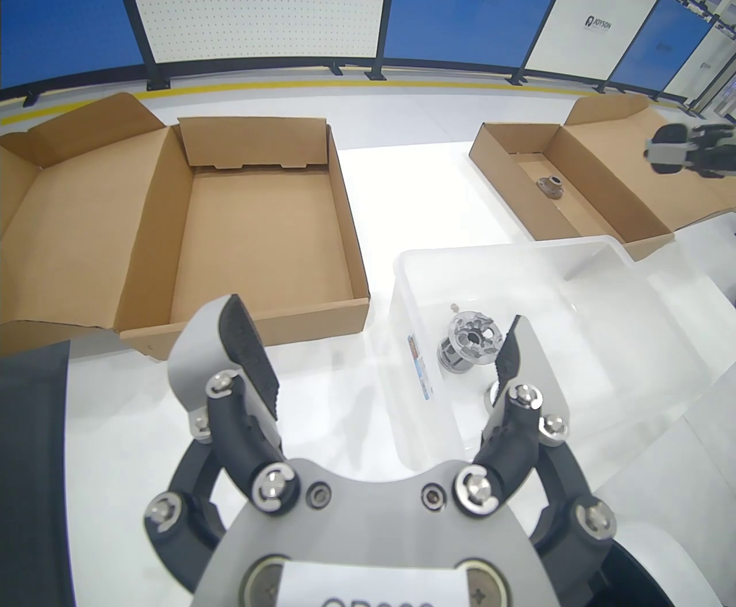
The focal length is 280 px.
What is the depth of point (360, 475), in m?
0.254
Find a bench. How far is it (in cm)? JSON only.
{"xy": [403, 188], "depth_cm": 45.1}
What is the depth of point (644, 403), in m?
0.321
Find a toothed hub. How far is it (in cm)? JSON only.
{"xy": [470, 342], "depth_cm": 27.5}
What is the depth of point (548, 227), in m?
0.402
